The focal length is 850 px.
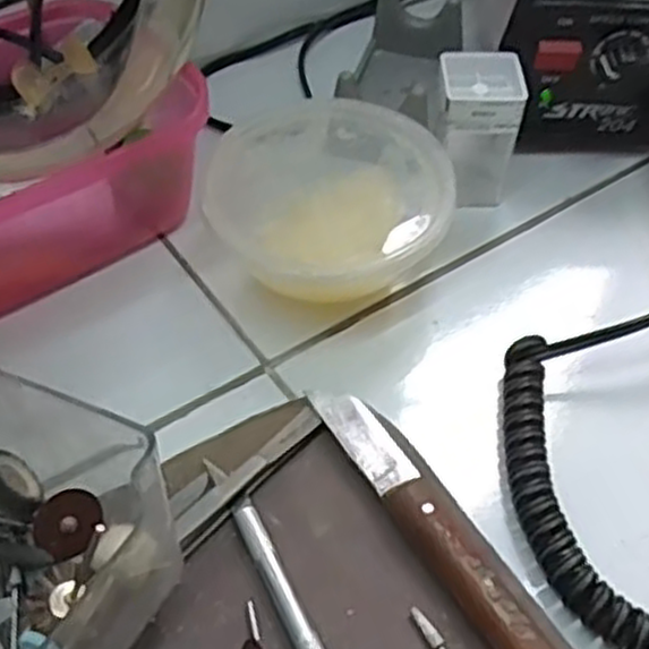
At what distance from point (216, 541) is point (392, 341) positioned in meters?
0.112

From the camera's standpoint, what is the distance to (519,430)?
1.022 feet

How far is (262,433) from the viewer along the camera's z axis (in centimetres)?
32.0

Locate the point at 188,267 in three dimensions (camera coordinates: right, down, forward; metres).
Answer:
(-0.059, -0.025, 0.375)

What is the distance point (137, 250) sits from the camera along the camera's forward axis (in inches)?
15.07

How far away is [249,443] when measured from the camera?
1.039ft

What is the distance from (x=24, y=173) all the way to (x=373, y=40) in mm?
222

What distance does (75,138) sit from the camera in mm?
334

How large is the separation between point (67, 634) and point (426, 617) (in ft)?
0.364

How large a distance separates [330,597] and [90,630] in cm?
7.7

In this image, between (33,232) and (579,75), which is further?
(579,75)

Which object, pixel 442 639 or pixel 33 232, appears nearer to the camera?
pixel 442 639

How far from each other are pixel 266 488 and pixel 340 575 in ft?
0.136

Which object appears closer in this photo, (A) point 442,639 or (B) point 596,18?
(A) point 442,639

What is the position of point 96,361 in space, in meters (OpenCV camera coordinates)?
(-0.091, 0.015, 0.344)

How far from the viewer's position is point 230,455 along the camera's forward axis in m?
0.312

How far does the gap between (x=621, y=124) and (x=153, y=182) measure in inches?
8.84

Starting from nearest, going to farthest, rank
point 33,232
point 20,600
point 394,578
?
point 20,600
point 394,578
point 33,232

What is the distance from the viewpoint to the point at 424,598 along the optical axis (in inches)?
10.95

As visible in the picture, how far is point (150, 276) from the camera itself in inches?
14.56

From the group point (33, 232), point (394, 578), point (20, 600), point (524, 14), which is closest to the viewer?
point (20, 600)

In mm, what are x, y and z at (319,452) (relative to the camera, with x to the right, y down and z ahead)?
(-2, 47, 312)

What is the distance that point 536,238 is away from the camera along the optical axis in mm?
385
